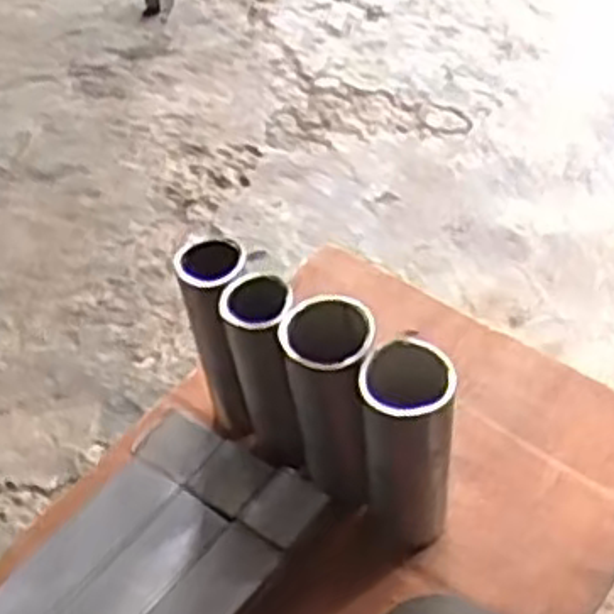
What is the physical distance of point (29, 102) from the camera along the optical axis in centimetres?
166.5

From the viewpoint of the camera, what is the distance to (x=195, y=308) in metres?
0.690

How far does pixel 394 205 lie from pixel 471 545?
0.781 metres

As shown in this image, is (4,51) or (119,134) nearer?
(119,134)

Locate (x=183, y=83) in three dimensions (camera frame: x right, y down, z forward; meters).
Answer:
(-0.195, -0.356, 1.657)

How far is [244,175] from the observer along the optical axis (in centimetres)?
148.9

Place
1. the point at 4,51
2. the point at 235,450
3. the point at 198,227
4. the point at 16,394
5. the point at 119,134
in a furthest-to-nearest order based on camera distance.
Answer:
the point at 4,51
the point at 119,134
the point at 198,227
the point at 16,394
the point at 235,450

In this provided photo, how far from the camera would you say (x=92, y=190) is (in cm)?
147.5

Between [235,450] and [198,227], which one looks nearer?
[235,450]

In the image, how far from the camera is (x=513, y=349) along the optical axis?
32.36 inches

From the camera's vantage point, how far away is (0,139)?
1.607 meters

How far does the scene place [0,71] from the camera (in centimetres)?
172.9

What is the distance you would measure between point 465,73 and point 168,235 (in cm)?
59.1

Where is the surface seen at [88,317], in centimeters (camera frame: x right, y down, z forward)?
(-28.2, 1.8, 130.2)

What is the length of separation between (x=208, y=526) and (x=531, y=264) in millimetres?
736

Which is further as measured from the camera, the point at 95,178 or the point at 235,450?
the point at 95,178

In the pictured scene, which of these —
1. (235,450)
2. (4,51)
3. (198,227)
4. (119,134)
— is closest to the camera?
(235,450)

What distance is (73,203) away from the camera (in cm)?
145.7

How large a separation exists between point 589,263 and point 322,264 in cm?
55.0

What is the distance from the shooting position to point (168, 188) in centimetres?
148.4

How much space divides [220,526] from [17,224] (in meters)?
0.840

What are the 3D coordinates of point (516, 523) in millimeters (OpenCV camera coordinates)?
(161, 166, 709)
